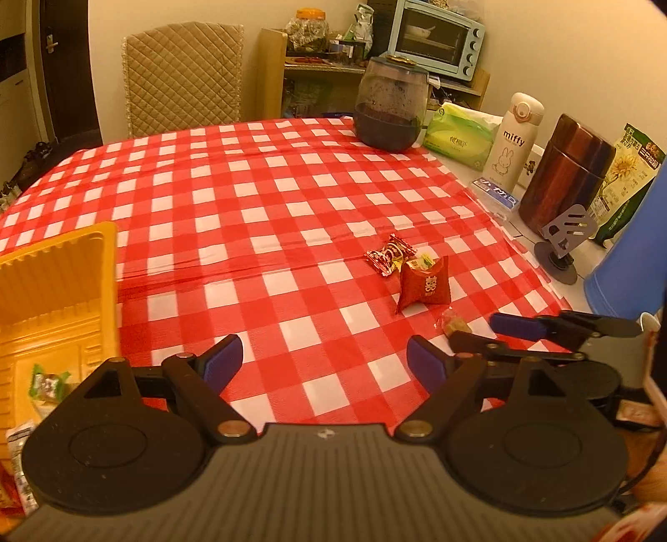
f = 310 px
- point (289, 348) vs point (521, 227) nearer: point (289, 348)
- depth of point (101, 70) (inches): 33.5
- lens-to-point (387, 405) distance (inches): 8.6
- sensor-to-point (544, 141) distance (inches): 35.1
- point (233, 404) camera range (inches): 8.0
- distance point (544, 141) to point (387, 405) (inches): 46.4
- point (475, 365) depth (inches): 3.4
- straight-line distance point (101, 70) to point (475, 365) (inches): 58.8
